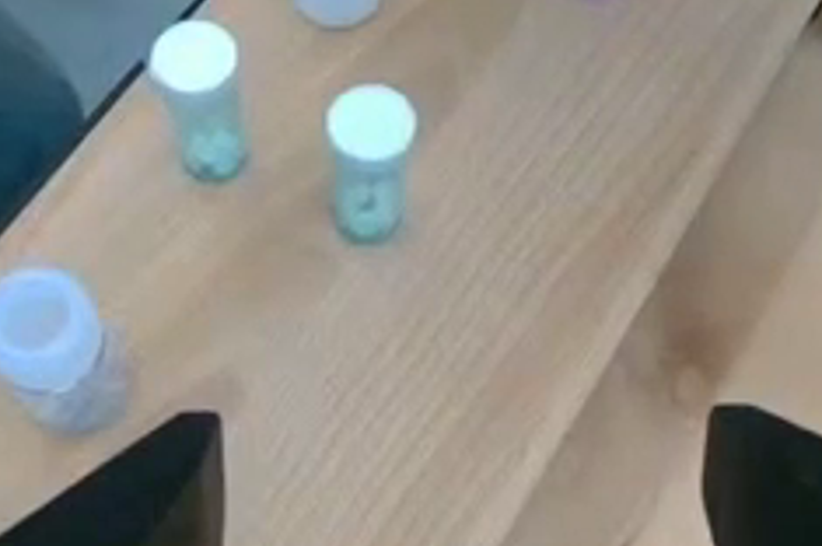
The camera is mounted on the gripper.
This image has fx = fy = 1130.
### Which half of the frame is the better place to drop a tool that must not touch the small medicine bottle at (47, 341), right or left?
right

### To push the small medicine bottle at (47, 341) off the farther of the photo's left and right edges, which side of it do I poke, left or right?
left

